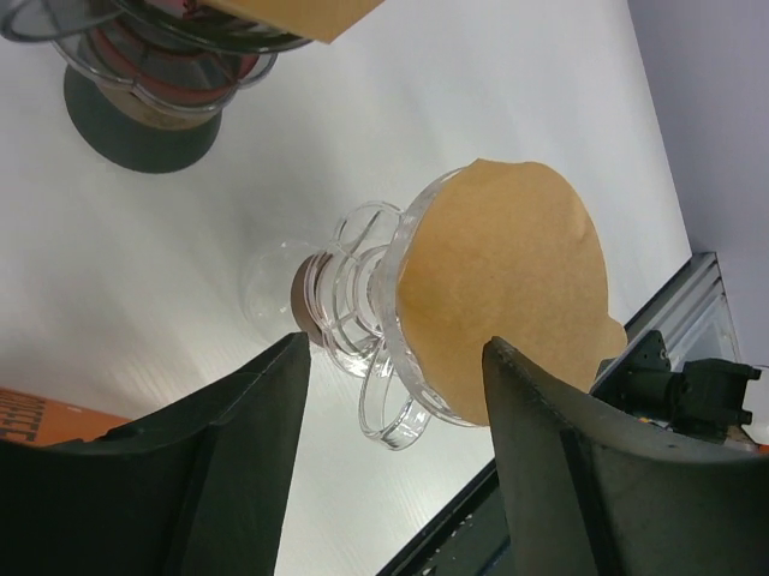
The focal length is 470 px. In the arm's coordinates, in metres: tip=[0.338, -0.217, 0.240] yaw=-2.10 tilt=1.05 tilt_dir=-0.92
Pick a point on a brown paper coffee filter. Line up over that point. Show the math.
Brown paper coffee filter: at (506, 257)
Where the gripper would land: (226, 333)
Offset right in the image ≈ 0.048 m
Offset up in the image ≈ 0.033 m
Image right, in the arm's axes = (cos(yaw), sin(yaw)) = (cos(-2.10), sin(-2.10)) = (-0.505, -0.863)
Image up, in the arm's axes = (-sin(yaw), cos(yaw)) = (0.863, -0.505)
Move = offset right × image right + offset up × image up = 0.048 × (-0.505, -0.863) + 0.033 × (0.863, -0.505) = (0.004, -0.058) m
Target = tip + move = (0.338, -0.217) + (0.004, -0.058) = (0.342, -0.275) m
Distance to move = √(0.004² + (-0.058)²) = 0.058 m
Lined up before moving (within 0.02 m)? 0.058 ≥ 0.02, so no
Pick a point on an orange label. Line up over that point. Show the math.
Orange label: at (36, 420)
Where the gripper would land: (226, 333)
Offset right in the image ≈ -0.104 m
Offset up in the image ≈ -0.038 m
Image right, in the arm's axes = (cos(yaw), sin(yaw)) = (cos(-2.10), sin(-2.10)) = (-0.505, -0.863)
Image up, in the arm's axes = (-sin(yaw), cos(yaw)) = (0.863, -0.505)
Move = offset right × image right + offset up × image up = -0.104 × (-0.505, -0.863) + (-0.038) × (0.863, -0.505) = (0.020, 0.109) m
Target = tip + move = (0.338, -0.217) + (0.020, 0.109) = (0.358, -0.108) m
Distance to move = √(0.020² + 0.109²) = 0.111 m
Lined up before moving (within 0.02 m)? 0.111 ≥ 0.02, so no
